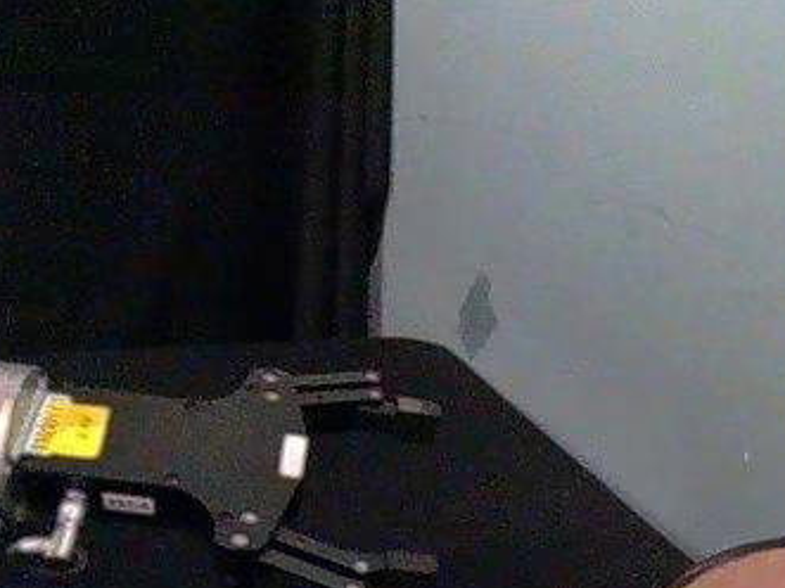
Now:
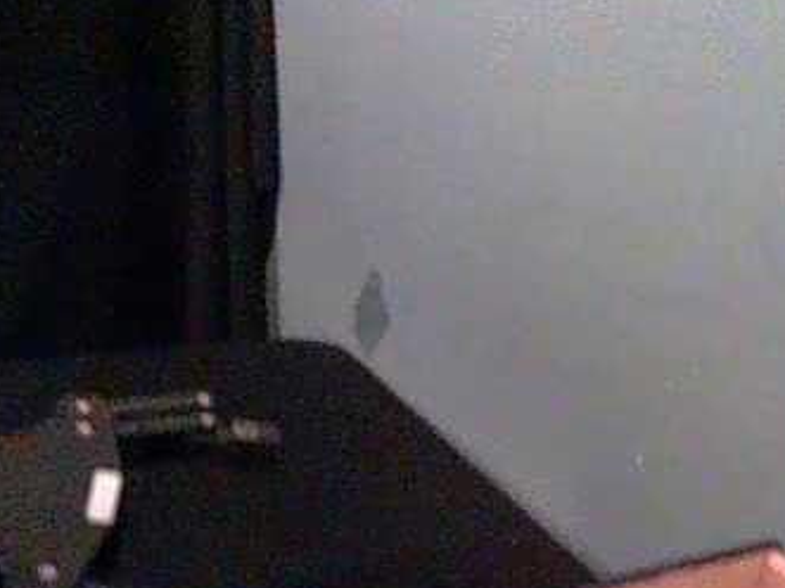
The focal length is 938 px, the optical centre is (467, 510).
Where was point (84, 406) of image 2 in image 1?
[271, 379]
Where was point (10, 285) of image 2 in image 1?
[140, 283]
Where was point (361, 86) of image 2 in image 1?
[479, 100]
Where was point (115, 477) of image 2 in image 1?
[301, 440]
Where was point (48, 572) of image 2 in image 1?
[250, 518]
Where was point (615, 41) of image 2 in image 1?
[739, 62]
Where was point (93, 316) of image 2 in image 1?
[213, 313]
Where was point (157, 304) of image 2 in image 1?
[271, 303]
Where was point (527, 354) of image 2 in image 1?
[637, 354]
